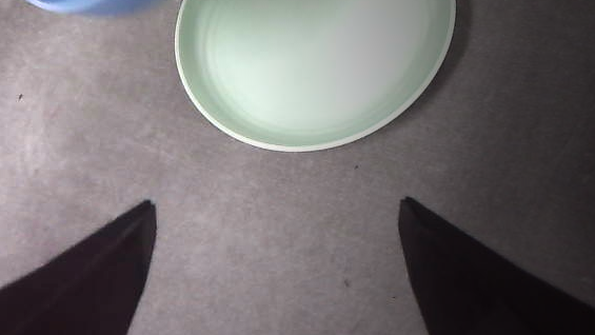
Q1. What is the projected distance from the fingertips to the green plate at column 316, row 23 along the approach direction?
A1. 24.5 centimetres

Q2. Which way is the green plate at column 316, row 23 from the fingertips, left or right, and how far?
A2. right: 2.9 centimetres

